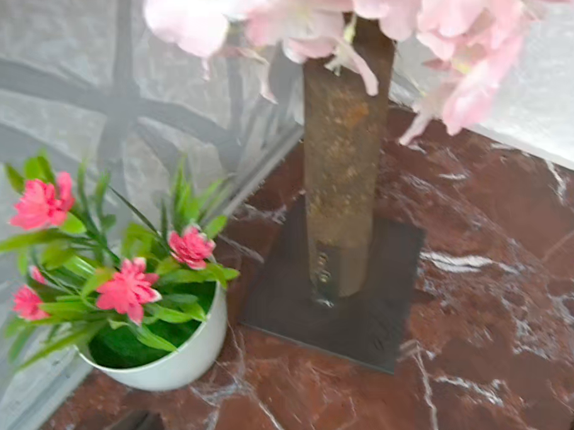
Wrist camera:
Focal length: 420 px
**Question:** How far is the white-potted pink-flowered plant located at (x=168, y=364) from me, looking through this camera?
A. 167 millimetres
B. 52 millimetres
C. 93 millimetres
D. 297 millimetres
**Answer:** D

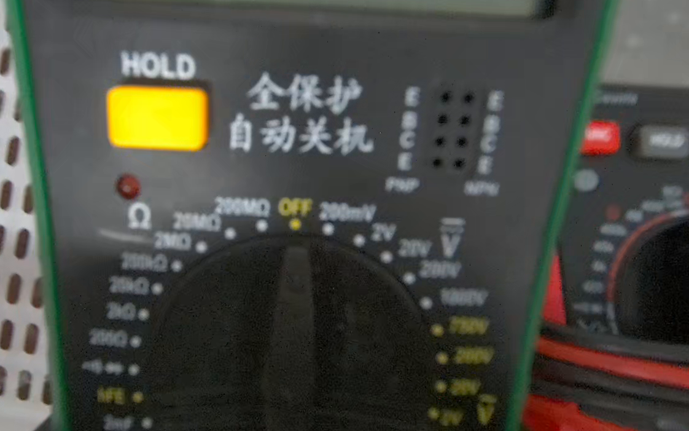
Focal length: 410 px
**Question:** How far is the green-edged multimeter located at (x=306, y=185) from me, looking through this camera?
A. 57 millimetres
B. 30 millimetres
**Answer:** A

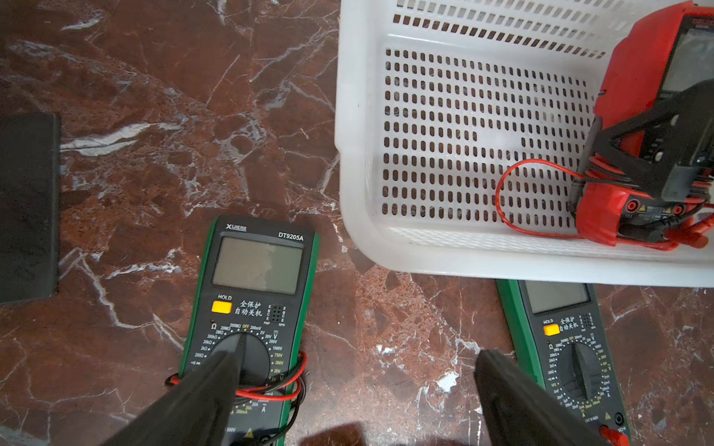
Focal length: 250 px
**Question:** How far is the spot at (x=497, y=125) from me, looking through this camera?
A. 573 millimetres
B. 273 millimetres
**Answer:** B

